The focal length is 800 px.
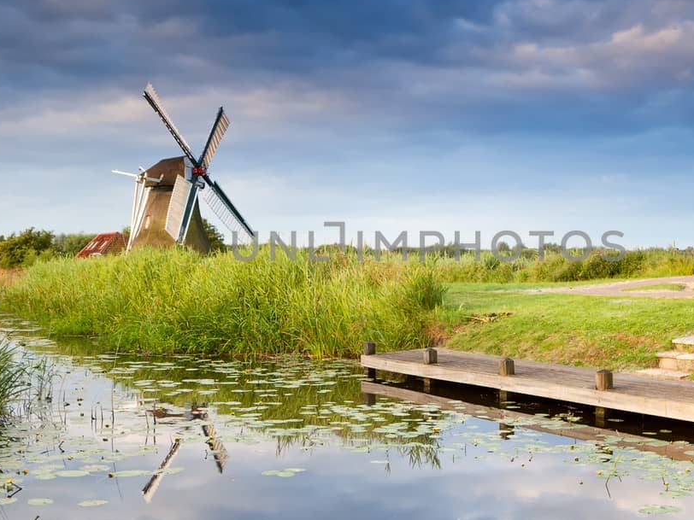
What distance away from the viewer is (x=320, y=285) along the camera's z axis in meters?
14.8

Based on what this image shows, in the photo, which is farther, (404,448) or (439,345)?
(439,345)

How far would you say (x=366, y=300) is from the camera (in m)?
14.1

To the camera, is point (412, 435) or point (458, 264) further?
point (458, 264)

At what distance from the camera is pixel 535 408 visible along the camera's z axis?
32.2 feet

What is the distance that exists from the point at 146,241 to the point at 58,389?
2351 cm

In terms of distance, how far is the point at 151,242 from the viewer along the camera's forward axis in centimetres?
3415

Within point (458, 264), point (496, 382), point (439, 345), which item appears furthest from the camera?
point (458, 264)

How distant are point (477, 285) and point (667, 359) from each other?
43.9 ft

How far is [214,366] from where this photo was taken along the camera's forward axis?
1367 cm

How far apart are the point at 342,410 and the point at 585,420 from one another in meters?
2.91

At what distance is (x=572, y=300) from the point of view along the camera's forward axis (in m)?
15.6

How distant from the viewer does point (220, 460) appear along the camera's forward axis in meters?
7.66

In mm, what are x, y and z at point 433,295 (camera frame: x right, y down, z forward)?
(1586, 639, 14408)

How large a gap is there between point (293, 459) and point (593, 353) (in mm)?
5256

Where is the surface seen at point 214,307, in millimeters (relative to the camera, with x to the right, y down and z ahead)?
(-2477, 910, 15550)

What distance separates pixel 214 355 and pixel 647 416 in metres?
8.61

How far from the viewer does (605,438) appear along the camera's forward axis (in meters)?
8.05

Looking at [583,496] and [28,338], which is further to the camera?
[28,338]

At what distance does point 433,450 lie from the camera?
7876mm

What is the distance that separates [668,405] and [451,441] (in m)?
2.21

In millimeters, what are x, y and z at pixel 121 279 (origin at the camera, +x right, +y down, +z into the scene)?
(-4987, 437, 18476)

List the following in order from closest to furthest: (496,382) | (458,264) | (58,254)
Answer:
(496,382)
(458,264)
(58,254)
